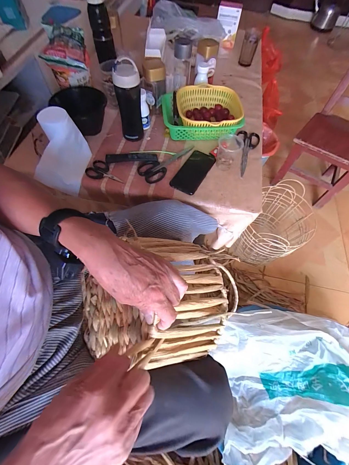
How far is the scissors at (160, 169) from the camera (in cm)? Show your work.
Edge pixels: (137, 167), (192, 149)
Actual span across the view ~ 17.2 cm
Apparent span = sqrt((192 - 137)**2 + (167 - 149)**2) = 58 px
Focal length ~ 210 px
Depth = focal length * actual span / apparent span = 210 * 17.2 / 58 = 62.3 cm
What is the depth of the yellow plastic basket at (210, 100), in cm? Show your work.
Edge pixels: (176, 106), (242, 106)
Actual span across the view ~ 21.4 cm
Apparent span = 242 - 176 = 66 px
Depth = focal length * actual span / apparent span = 210 * 21.4 / 66 = 68.1 cm
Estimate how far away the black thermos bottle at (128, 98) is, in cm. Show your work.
Edge pixels: (123, 56), (133, 141)
Actual span across the view ~ 24.1 cm
Apparent span = sqrt((133 - 123)**2 + (141 - 56)**2) = 86 px
Depth = focal length * actual span / apparent span = 210 * 24.1 / 86 = 58.8 cm
